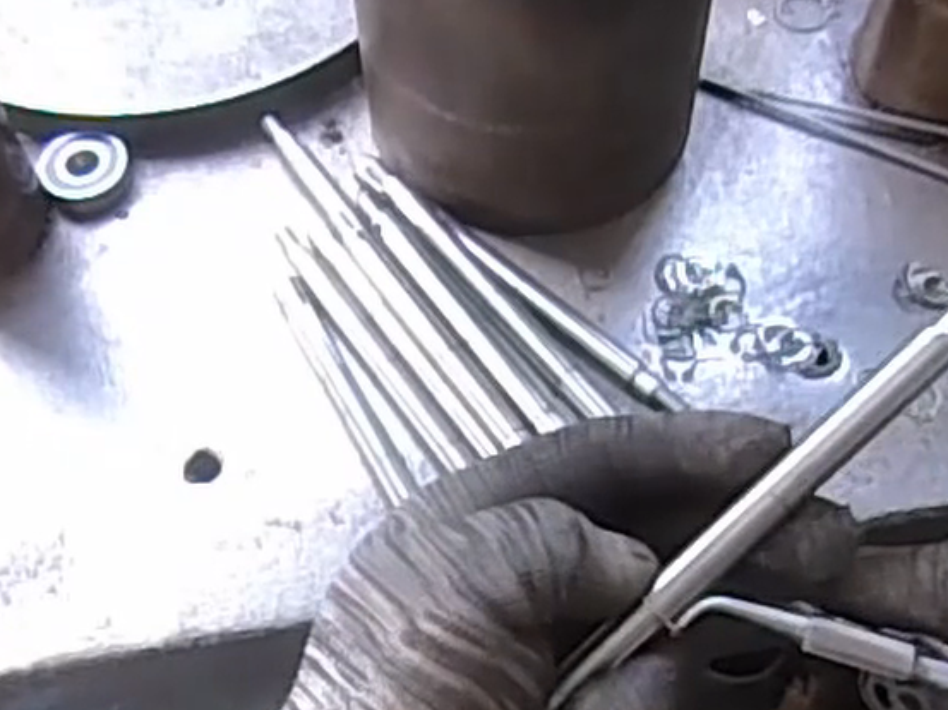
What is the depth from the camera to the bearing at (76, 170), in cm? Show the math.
Edge pixels: (34, 167), (132, 167)
Physical span across the view ≈ 3.9 cm
Apparent span = 132 - 34 = 98 px
Focal length ≈ 1270 px
Depth = focal length · physical span / apparent span = 1270 · 3.9 / 98 = 50.5 cm
